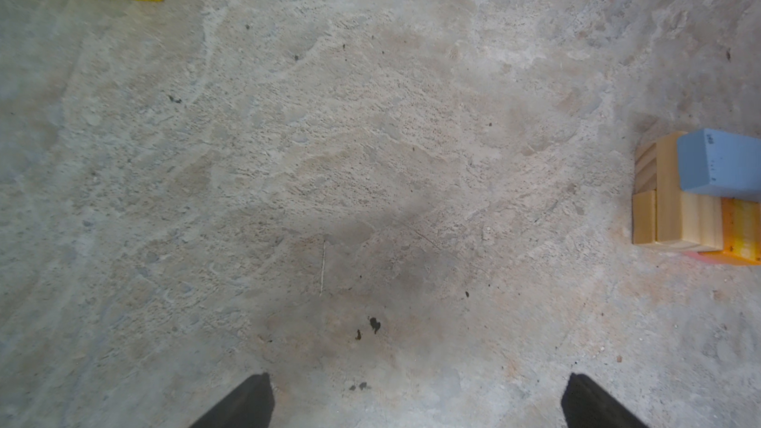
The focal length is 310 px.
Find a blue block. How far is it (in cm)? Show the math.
Pixel: (729, 165)
Edge pixels: (732, 197), (740, 135)
Size in pixels = √((740 − 732)² + (197 − 135)²) = 63 px
Physical size ≈ 3.1 cm
Distance = focal length × physical size ÷ size in pixels = 310 × 3.1 ÷ 63 = 15.3 cm
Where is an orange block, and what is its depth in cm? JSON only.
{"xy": [742, 213], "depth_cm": 17.8}
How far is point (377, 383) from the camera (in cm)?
14.8
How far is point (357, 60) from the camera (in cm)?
17.0
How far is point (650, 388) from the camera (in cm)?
18.1
